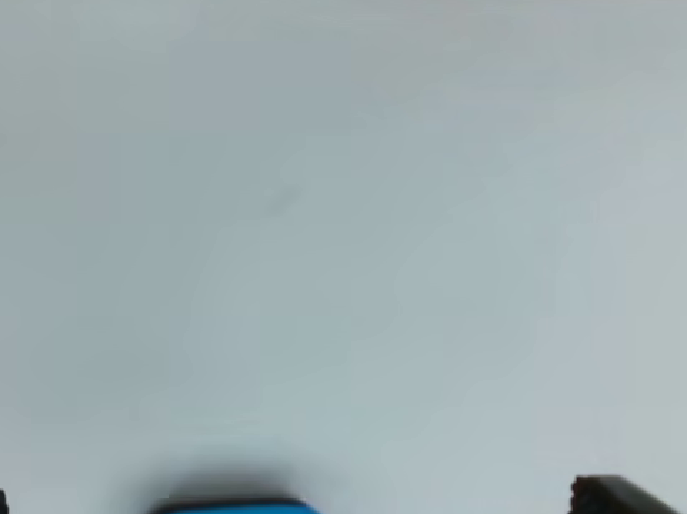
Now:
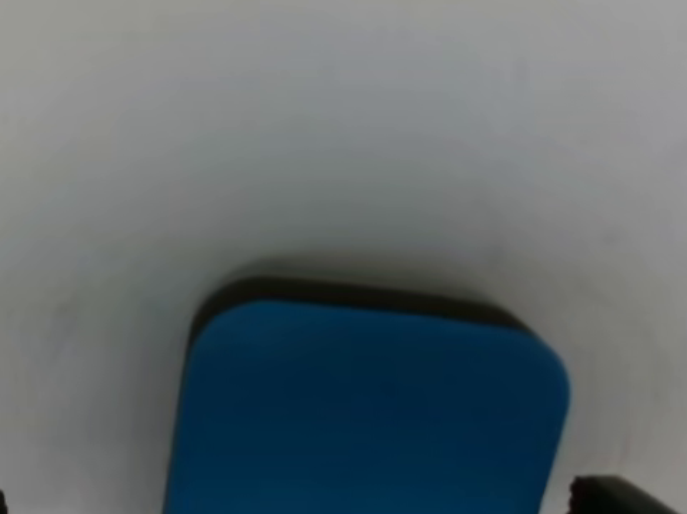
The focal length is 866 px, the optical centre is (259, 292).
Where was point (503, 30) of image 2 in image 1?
[291, 344]
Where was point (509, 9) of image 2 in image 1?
[291, 334]
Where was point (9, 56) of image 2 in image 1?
[40, 397]
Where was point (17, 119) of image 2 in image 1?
[46, 430]
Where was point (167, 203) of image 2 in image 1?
[134, 461]
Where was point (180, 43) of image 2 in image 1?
[131, 376]
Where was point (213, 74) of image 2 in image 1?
[150, 388]
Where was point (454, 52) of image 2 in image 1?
[270, 358]
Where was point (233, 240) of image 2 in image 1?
[173, 475]
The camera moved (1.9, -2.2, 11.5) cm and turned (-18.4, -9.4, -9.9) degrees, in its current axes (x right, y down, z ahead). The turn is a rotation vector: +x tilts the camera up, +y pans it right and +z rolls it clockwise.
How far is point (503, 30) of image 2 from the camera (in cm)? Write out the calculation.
Match in image 1: (291, 344)
Lens distortion: small
Corrected for the turn = (291, 344) rotated by (18.4, 9.4, 9.9) degrees = (454, 78)
Parallax in x = 454 - 503 = -49 px
Pixels from centre = 454 - 259 = 195 px
Depth = (focal length * move right - pixels from centre * move ahead) / parallax = (866 * 1.9 - 195 * 11.5) / (-49) = (1645.4 - 2242.5) / (-49) = -597.1 / (-49) = 12.2 cm
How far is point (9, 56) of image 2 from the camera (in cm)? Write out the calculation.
Match in image 1: (40, 397)
Lens distortion: small
Corrected for the turn = (40, 397) rotated by (18.4, 9.4, 9.9) degrees = (194, 91)
Parallax in x = 194 - 9 = 185 px
Pixels from centre = 194 - 259 = -65 px
Depth = (focal length * move right - pixels from centre * move ahead) / parallax = (866 * 1.9 - (-65) * 11.5) / 185 = (1645.4 - (-747.5)) / 185 = 2392.9 / 185 = 12.9 cm
